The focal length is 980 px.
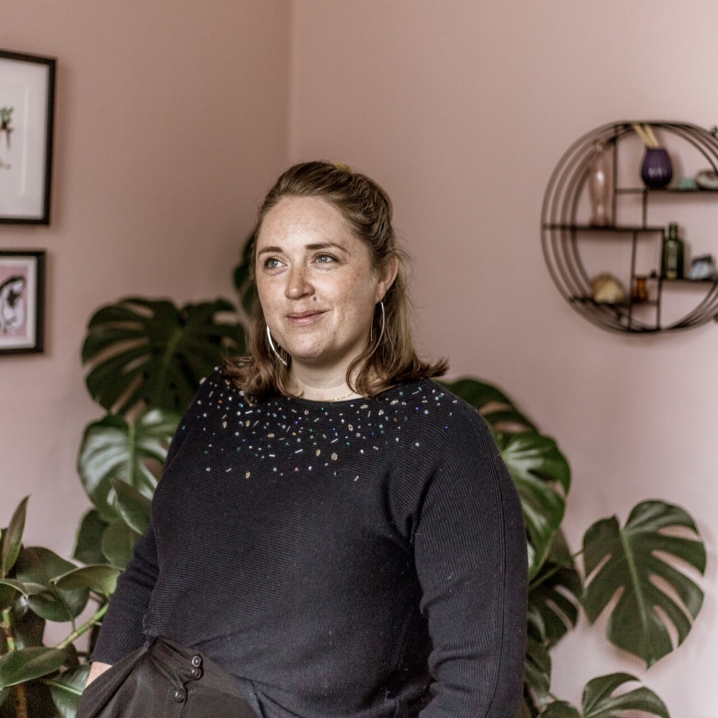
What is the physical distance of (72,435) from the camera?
2.64 m

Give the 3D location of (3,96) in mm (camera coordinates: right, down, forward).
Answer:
(-857, -633, 2371)

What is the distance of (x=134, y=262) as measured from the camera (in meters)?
2.77

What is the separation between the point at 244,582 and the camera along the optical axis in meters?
1.37

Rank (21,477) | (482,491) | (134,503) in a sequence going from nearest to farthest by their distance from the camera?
(482,491) → (134,503) → (21,477)

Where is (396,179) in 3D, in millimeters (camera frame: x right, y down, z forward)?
(114, -546, 2990)

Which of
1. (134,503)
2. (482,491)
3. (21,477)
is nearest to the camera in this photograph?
(482,491)

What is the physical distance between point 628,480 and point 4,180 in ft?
5.65

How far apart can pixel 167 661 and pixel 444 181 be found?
1805 mm

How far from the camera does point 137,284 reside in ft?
9.13

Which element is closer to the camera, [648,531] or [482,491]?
[482,491]

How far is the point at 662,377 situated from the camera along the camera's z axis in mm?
2424

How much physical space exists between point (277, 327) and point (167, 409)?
1.21 m

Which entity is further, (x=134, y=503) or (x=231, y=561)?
(x=134, y=503)

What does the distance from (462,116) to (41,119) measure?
3.75ft

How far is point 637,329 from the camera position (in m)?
2.40

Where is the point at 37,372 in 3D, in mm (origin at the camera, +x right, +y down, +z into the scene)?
(-830, 35, 2541)

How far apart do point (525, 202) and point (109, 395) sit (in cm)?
122

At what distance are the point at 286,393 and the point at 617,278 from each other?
1.25 m

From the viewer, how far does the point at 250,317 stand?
5.55ft

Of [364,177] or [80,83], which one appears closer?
[364,177]

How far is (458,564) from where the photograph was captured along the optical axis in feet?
4.09

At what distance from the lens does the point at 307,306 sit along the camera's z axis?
4.59 feet
